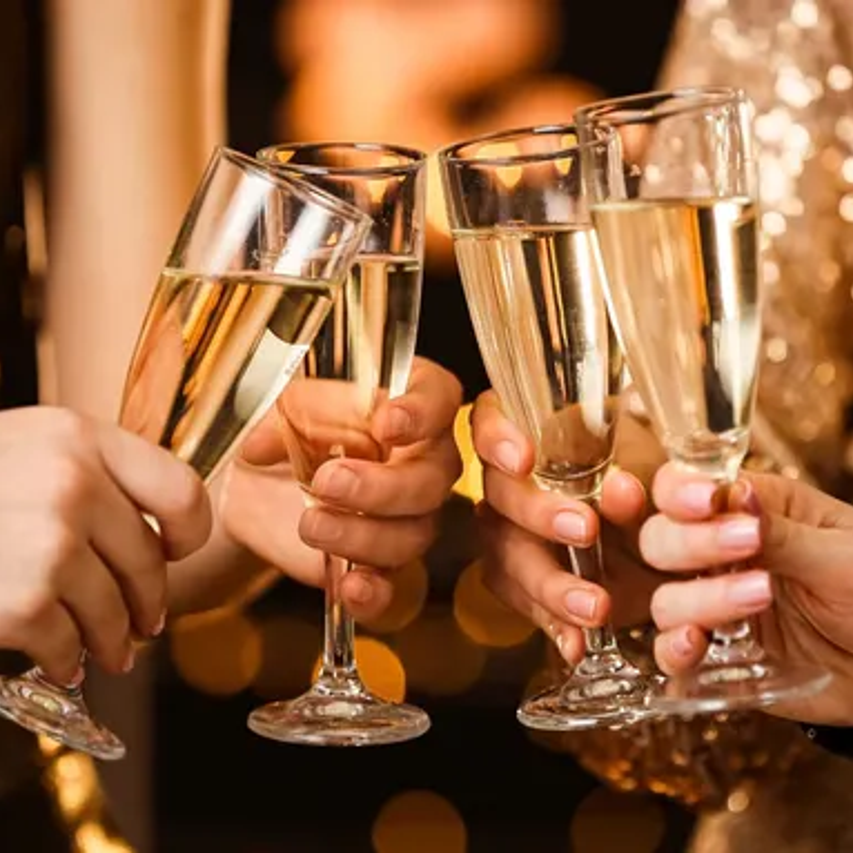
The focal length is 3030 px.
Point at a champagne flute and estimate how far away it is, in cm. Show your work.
Position in the image: (691, 321)
Opposite edges: (660, 94), (740, 704)
Size in the image = sqrt((740 - 660)**2 + (704 - 94)**2) = 615 px
True size ~ 20.0 cm
Depth = focal length * true size / size in the image = 3030 * 20.0 / 615 = 98.5 cm
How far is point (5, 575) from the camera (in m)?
0.975
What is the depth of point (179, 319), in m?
1.003
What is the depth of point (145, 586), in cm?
100.2
